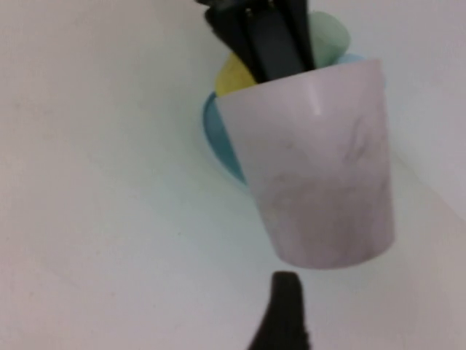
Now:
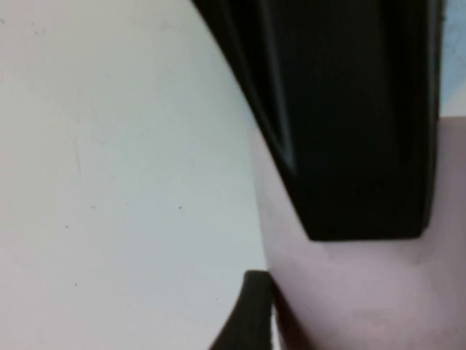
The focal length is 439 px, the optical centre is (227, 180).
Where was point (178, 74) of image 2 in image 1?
[167, 138]
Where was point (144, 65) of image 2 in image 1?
[141, 132]
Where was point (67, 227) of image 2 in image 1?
[101, 253]
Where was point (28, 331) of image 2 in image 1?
[83, 334]
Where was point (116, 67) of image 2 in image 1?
[121, 135]
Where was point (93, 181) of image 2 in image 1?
[116, 219]
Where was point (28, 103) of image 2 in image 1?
[57, 164]
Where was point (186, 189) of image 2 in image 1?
[186, 221]
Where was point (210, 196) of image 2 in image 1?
[203, 225]
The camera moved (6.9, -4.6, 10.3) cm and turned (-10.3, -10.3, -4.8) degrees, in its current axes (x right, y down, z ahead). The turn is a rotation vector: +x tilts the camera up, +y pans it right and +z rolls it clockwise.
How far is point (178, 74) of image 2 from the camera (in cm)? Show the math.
Match in image 1: (167, 138)
Lens distortion: small
With the camera's turn undone = (167, 138) rotated by (10.3, 10.3, 4.8) degrees = (253, 55)
Disparity in x = 253 − 178 = 75 px
Pixels from centre = 253 − 227 = 26 px
Depth = (focal length × move right − pixels from centre × move ahead) ÷ disparity = (439 × 6.9 − 26 × 10.3) ÷ 75 = (3029.1 − 267.8) ÷ 75 = 2761.3 ÷ 75 = 36.8 cm
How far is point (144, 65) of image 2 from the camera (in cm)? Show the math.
Match in image 1: (141, 132)
Lens distortion: small
With the camera's turn undone = (141, 132) rotated by (10.3, 10.3, 4.8) degrees = (227, 47)
Disparity in x = 227 − 144 = 83 px
Pixels from centre = 227 − 227 = 0 px
Depth = (focal length × move right − pixels from centre × move ahead) ÷ disparity = (439 × 6.9 − 0 × 10.3) ÷ 83 = (3029.1 − 0) ÷ 83 = 3029.1 ÷ 83 = 36.5 cm
